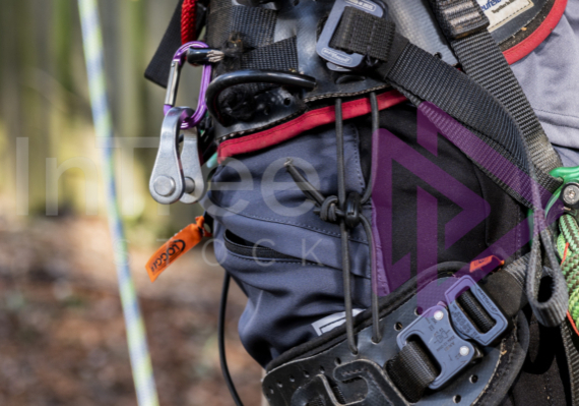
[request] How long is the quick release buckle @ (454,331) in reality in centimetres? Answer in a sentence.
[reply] Lengthwise, the quick release buckle @ (454,331) comes in at around 8.4 centimeters.
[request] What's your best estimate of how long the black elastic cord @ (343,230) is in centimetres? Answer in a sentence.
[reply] Measured along its longest side, the black elastic cord @ (343,230) is about 20.1 centimeters.
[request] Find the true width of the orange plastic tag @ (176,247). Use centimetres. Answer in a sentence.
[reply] To grasp the orange plastic tag @ (176,247), the gripper must open about 2.0 centimeters.
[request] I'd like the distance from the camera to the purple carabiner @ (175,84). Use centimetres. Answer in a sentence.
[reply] The estimated depth of the purple carabiner @ (175,84) from the camera is 71.6 centimeters.
